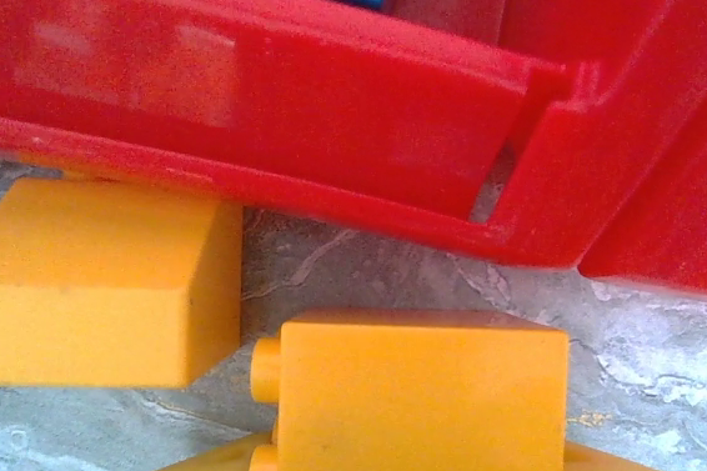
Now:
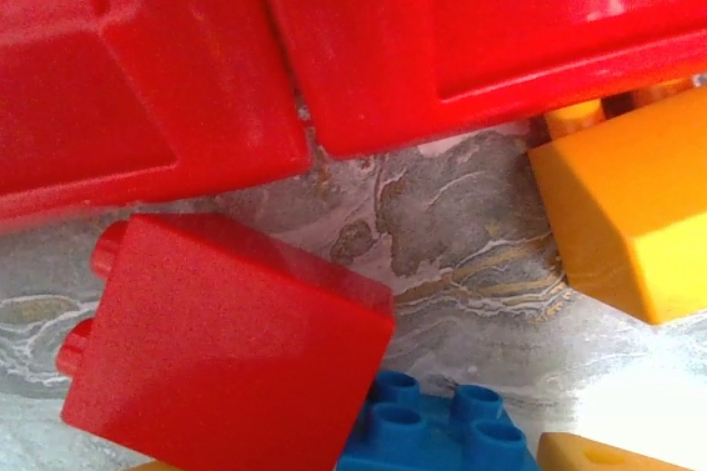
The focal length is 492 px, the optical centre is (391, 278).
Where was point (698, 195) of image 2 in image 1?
[43, 271]
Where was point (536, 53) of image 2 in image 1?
out of view
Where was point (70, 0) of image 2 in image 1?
moved
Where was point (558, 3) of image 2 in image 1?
out of view
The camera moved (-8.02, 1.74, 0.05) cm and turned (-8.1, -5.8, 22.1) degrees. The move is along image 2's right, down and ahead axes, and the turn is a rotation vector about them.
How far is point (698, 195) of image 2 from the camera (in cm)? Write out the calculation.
Same point in image 1: (43, 271)
Lens distortion: small
Corrected for the turn = (43, 271) rotated by (8.1, 5.8, -22.1) degrees = (122, 319)
Parallax in x = 122 − 698 = -576 px
Pixels from centre = 122 − 391 = -269 px
Depth = (focal length × move right − pixels from centre × move ahead) ÷ parallax = (492 × (-8.02) − (-269) × 0.05) ÷ (-576) = (-3945.84 − (-13.45)) ÷ (-576) = -3932.39 ÷ (-576) = 6.8 cm
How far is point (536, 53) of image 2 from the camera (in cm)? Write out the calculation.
Same point in image 1: out of view, so can't triangulate
Depth by eye ≈ 5.5 cm
